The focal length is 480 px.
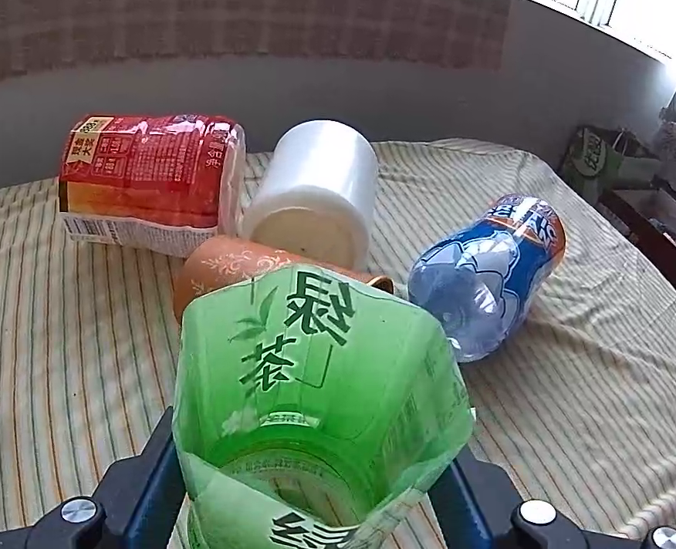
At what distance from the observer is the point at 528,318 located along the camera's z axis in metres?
0.300

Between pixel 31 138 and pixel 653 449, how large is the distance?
0.554 metres

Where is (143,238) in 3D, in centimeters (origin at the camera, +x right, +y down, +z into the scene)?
(-10.5, -2.1, 24.4)

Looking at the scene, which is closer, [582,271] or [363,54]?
[582,271]

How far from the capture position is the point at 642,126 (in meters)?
0.885

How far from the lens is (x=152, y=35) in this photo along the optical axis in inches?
14.65

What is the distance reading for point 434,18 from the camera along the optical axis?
49.9cm

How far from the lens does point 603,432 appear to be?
9.44 inches

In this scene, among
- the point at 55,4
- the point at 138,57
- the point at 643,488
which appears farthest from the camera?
the point at 138,57

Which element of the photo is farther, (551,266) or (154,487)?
(551,266)

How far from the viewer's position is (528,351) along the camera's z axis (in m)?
0.279

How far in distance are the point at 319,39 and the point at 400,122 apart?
16.4 centimetres

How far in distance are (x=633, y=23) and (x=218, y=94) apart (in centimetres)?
191.6

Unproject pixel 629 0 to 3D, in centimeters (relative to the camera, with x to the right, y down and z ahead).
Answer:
(123.1, -115.4, 146.6)

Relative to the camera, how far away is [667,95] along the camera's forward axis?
2.840 ft

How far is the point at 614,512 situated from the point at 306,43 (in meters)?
0.477

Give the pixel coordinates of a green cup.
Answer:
(316, 428)

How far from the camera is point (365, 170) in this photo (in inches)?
10.92
